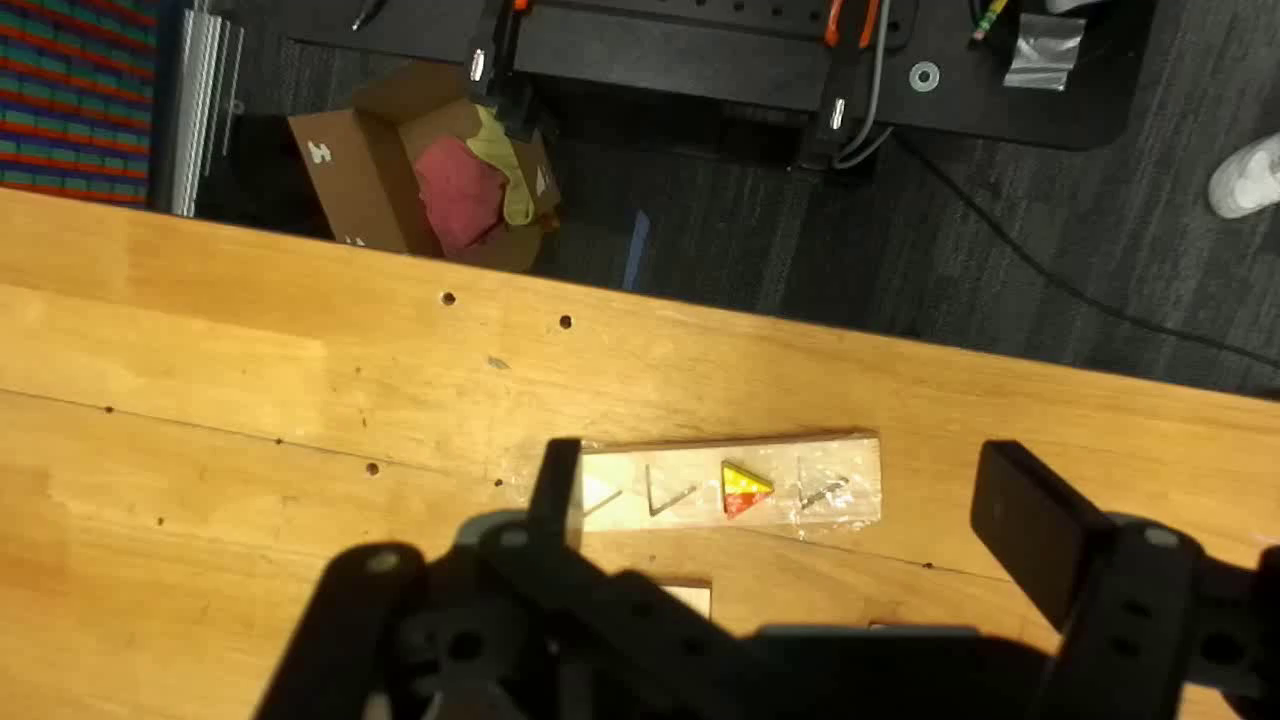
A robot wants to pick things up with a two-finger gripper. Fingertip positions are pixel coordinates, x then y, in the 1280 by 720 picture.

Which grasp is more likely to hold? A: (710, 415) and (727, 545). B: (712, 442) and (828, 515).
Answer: A

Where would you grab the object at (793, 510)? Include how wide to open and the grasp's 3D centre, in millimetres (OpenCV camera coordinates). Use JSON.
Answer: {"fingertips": [[733, 422], [738, 536]], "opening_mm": 77, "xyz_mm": [60, 75, 476]}

